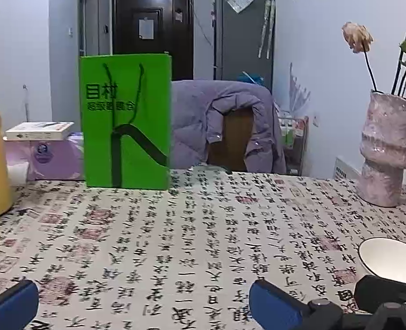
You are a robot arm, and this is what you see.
[request] Let me know the depth of the spot at (237, 126). I need it in feet. Number only.
[reply] 4.4
[request] Let me know the depth of the spot at (295, 8). I need it in feet. Number only.
[reply] 7.7
[request] Let me know the depth of the spot at (12, 267). I need it in feet. Number only.
[reply] 1.3
[request] Let me know the depth of the spot at (10, 219). I need it in feet. Number only.
[reply] 1.7
[request] Let me know the depth of the spot at (188, 12). I need it in feet. Number only.
[reply] 15.2
[request] Let me know the depth of the spot at (315, 42). I need it in feet. Number only.
[reply] 6.6
